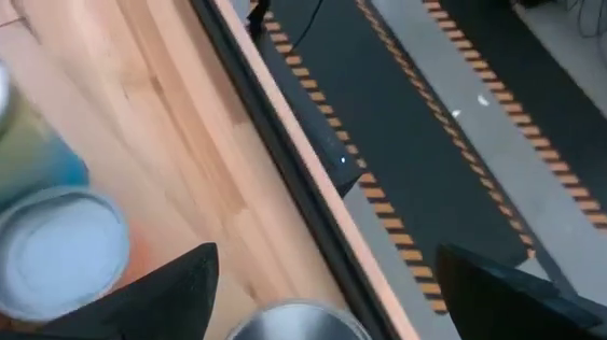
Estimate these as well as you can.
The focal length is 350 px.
sideways and up-down fingertip shift to the can seen at <17, 160> = 146 mm left, then 13 mm up
the can seen at <17, 160> along-axis offset from fingertips = 66 mm
